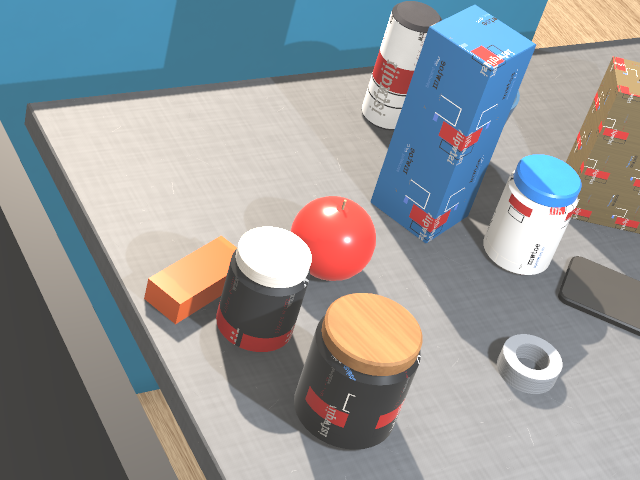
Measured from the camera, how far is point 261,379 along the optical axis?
47.85 inches

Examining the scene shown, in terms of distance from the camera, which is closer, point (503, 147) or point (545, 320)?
point (545, 320)

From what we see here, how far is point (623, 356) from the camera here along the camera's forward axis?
4.408 ft

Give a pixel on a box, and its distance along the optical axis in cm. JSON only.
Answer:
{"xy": [451, 121], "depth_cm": 131.5}

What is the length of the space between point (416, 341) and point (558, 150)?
19.69 inches

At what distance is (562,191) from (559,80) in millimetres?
372

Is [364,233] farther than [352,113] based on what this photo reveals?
No

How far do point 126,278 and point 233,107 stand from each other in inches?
11.50

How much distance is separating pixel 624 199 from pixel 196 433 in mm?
545

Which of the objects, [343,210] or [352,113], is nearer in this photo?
[343,210]

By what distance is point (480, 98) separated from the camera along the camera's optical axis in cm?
128.2

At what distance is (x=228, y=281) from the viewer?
1209mm

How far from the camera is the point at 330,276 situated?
1.296m

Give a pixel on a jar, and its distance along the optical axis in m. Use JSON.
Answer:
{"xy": [358, 371], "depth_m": 1.118}

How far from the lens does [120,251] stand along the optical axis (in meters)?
1.291

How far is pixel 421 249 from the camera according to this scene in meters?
1.390

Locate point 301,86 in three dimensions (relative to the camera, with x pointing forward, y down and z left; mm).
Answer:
(1545, -166, 20)

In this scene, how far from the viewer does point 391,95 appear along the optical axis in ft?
4.883

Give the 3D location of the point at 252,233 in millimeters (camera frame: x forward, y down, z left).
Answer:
(1207, -5, 57)
